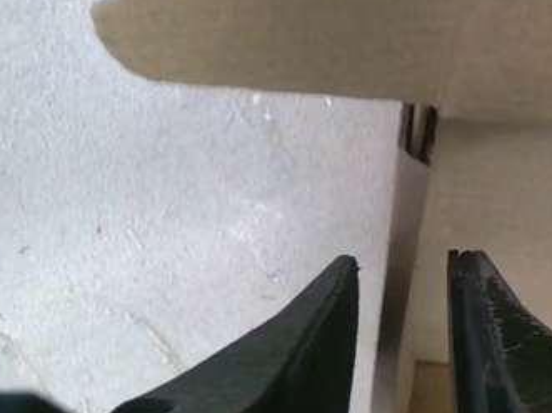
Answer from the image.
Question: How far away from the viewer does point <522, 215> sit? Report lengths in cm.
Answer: 17.7

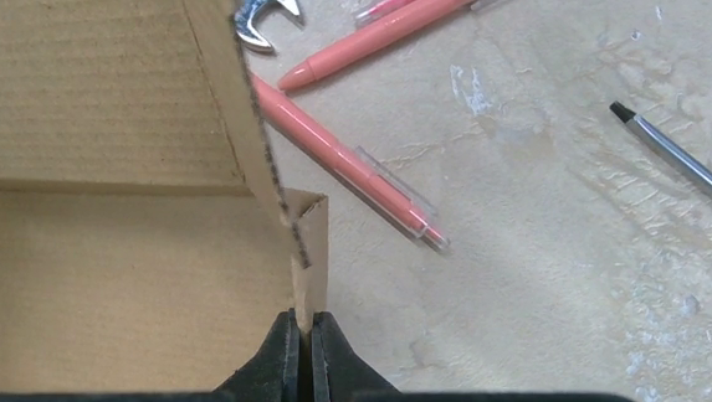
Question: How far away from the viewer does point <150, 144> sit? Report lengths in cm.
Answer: 13.1

